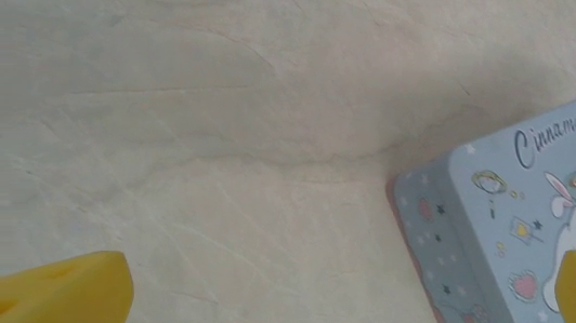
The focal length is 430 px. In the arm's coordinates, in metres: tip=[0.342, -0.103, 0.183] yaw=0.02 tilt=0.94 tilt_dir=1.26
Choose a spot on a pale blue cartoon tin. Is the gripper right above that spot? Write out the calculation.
Pale blue cartoon tin: pixel (568, 179)
Where the gripper would land: (219, 291)
Offset right in the image: about 0.185 m
Offset up in the image: about 0.059 m
Image right, in the arm's axes = (cos(yaw), sin(yaw)) = (cos(0.02), sin(0.02)) = (1.000, 0.020)
Image up, in the arm's axes = (-sin(yaw), cos(yaw)) = (-0.020, 1.000)
Move = offset right * image right + offset up * image up = 0.185 * (1.000, 0.020) + 0.059 * (-0.020, 1.000) = (0.184, 0.063) m
Goal = tip + move = (0.342, -0.103) + (0.184, 0.063) = (0.526, -0.040) m
Distance to move = sqrt(0.184^2 + 0.063^2) = 0.194 m
Lined up (within 0.02 m)? 0.194 >= 0.02, so no
